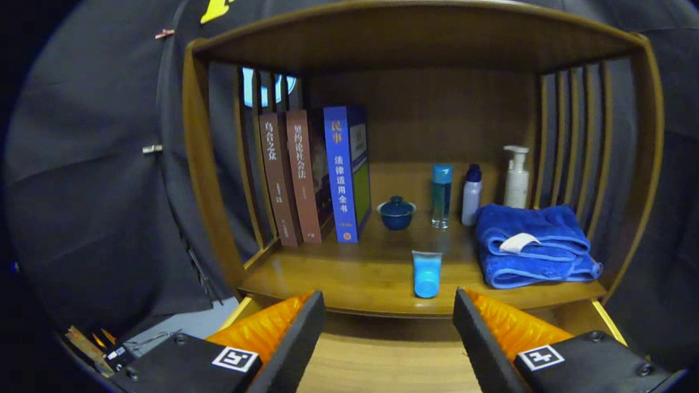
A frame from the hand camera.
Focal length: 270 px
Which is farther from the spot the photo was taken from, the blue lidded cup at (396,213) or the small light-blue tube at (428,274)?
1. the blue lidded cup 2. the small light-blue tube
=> 1
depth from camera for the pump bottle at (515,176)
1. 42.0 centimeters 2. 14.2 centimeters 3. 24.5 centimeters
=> 1
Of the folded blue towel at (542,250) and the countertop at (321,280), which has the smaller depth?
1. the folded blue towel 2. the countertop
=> 1
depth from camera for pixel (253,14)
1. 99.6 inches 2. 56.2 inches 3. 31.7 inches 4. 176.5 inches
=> 3
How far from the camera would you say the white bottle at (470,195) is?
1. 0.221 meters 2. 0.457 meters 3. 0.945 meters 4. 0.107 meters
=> 2
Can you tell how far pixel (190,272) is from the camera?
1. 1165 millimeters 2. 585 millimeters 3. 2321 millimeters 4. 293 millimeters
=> 1
